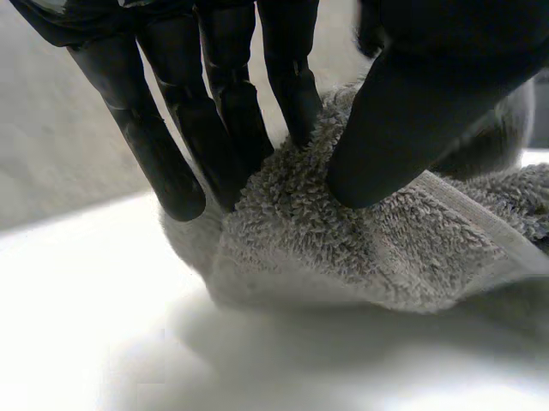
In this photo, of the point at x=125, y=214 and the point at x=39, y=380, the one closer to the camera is the point at x=39, y=380.
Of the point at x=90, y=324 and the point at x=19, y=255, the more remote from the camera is the point at x=19, y=255.
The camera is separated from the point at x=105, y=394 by 6.9 inches.
